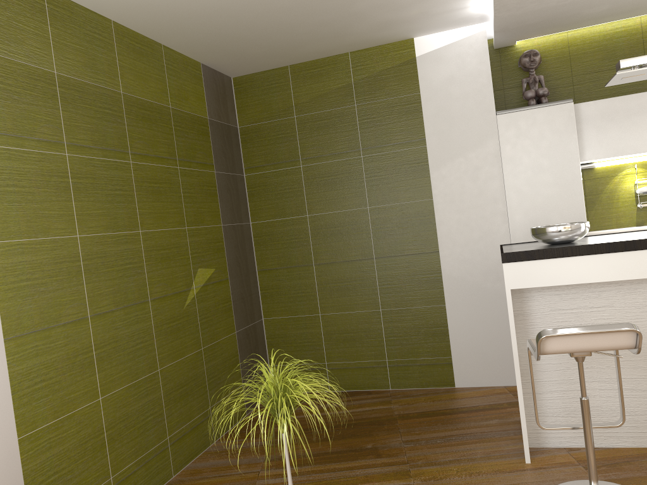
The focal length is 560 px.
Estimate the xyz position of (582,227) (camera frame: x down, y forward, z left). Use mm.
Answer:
(-81, 3039, -1403)

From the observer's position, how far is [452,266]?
14.3 feet

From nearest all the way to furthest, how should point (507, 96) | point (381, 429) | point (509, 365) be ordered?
point (381, 429)
point (509, 365)
point (507, 96)

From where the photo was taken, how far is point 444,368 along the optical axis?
14.5 ft

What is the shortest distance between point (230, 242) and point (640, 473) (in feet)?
10.0

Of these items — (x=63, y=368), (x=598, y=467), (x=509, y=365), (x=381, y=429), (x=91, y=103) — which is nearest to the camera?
(x=63, y=368)

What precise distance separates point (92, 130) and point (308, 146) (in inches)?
77.7

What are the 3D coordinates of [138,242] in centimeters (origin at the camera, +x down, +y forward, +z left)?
(0, 331, 109)

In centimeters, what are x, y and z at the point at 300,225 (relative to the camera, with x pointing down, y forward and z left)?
(-14, 471, 19)

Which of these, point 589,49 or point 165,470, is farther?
point 589,49

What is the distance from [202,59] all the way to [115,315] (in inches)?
84.5

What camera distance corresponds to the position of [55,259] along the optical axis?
268cm

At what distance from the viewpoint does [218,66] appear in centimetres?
445

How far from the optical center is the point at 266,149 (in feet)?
15.6

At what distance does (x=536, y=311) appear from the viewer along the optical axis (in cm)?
312

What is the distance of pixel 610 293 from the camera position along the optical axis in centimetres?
301

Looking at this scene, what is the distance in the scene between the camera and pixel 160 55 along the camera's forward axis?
3.76 meters

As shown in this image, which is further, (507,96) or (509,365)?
(507,96)

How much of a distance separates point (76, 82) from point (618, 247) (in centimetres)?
291

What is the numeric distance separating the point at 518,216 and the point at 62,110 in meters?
3.14

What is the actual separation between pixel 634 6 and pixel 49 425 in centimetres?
450

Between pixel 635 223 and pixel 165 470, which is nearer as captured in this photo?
pixel 165 470

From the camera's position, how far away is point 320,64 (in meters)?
4.57
